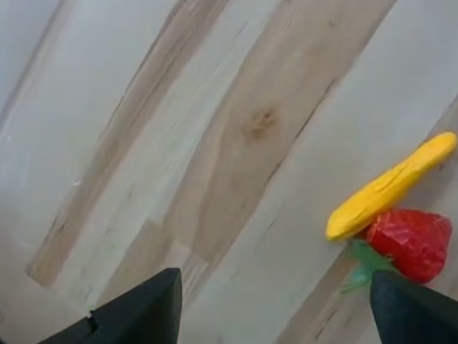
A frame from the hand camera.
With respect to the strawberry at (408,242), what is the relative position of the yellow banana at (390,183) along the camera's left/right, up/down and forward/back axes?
left by 0.3 centimetres, up by 2.4 centimetres and forward by 1.1 centimetres

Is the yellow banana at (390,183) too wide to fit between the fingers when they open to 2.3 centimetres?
no

